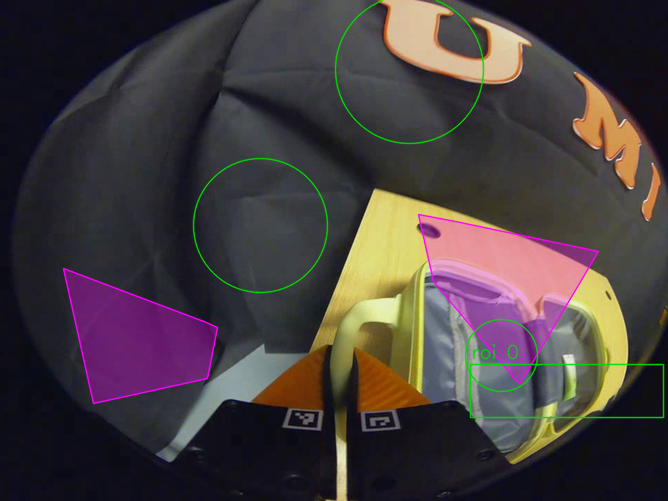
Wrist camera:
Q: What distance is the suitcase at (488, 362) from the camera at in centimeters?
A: 20
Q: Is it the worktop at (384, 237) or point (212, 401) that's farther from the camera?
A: point (212, 401)
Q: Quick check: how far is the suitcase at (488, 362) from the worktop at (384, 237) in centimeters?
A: 34
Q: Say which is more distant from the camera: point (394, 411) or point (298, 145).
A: point (298, 145)
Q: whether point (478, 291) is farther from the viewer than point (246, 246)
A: No
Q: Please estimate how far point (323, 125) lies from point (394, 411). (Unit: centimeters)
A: 58
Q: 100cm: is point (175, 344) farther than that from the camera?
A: No
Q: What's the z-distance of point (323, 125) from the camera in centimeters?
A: 46
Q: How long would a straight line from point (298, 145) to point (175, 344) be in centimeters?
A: 73
